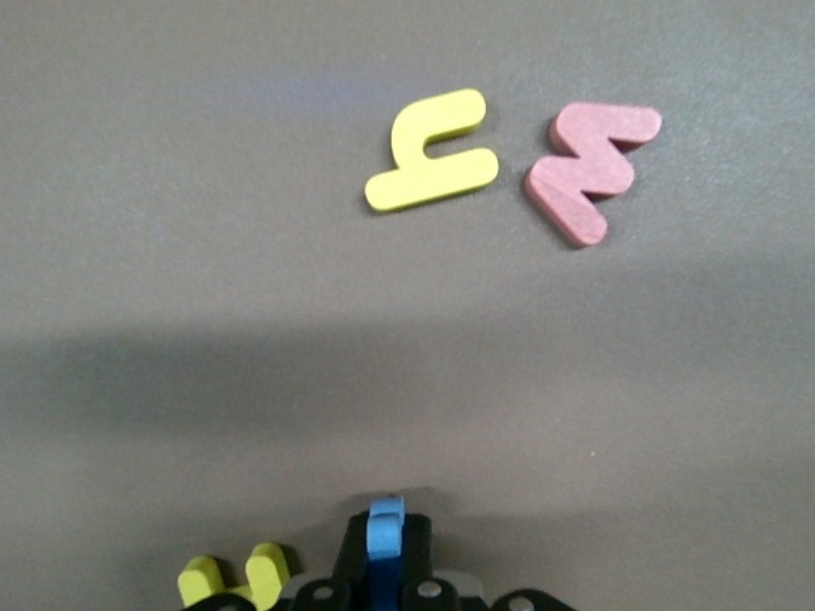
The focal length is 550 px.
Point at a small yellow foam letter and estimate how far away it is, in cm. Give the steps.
Pixel: (421, 178)
Edge pixels: (414, 102), (437, 198)
Apparent size = √((437 − 414)² + (198 − 102)²) = 99 px
Actual size ≈ 2.4 cm
Depth = focal length × actual size ÷ apparent size = 550 × 2.4 ÷ 99 = 13.3 cm
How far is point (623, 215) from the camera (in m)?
0.144
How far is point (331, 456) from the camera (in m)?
0.156
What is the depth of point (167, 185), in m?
0.147
